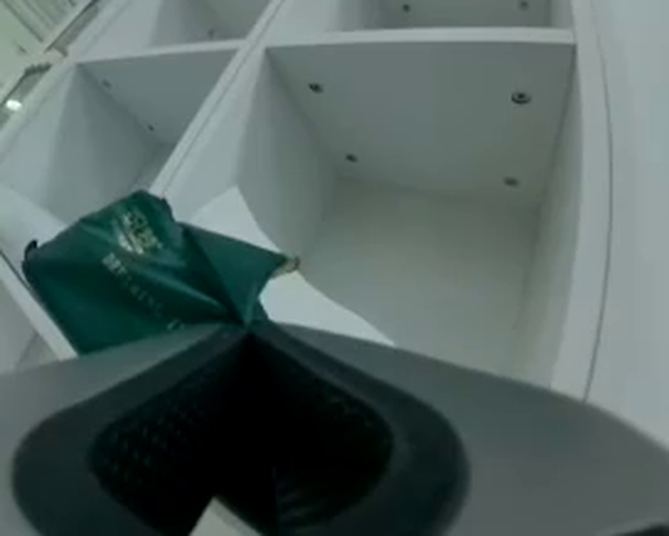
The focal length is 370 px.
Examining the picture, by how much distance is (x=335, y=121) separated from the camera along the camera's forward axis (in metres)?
0.378

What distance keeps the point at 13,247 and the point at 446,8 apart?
2.193 feet

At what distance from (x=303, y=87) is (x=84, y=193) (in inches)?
18.54

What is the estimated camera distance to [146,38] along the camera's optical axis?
54.6 cm

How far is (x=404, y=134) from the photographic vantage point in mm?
360

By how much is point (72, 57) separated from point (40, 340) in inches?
20.39

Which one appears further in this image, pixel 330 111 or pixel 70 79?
pixel 70 79

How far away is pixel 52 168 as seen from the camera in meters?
0.487

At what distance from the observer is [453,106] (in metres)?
0.297

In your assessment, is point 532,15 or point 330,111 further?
point 532,15

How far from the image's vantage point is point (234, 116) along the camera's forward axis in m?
0.293

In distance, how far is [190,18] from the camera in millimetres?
616

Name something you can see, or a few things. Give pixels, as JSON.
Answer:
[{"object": "tissue pack", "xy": [138, 271]}]

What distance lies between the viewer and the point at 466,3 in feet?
1.538

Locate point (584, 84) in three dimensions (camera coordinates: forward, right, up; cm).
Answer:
(19.0, 15.3, 9.4)

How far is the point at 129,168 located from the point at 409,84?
0.563 meters

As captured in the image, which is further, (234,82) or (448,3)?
(448,3)

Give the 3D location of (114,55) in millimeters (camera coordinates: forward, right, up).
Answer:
(404, -310, 290)
